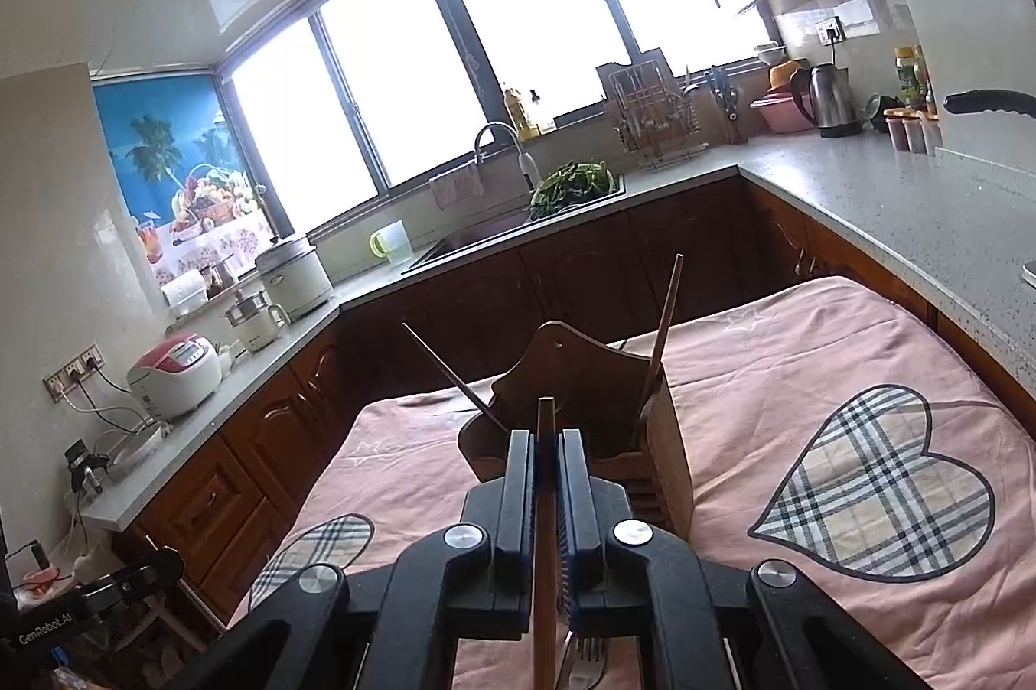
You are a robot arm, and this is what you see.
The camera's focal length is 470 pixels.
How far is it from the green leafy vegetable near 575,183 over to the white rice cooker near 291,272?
As the crow flies, the green leafy vegetable near 575,183 to the white rice cooker near 291,272 is 1120 mm.
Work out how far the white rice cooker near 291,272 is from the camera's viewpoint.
The range from the camera to the white rice cooker near 291,272 is 1647 mm.
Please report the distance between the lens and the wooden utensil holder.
The camera's distance to the wooden utensil holder comes out to 341 mm.
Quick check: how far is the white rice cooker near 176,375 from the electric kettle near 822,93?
The actual distance between the white rice cooker near 176,375 and the electric kettle near 822,93 is close to 2053 mm.
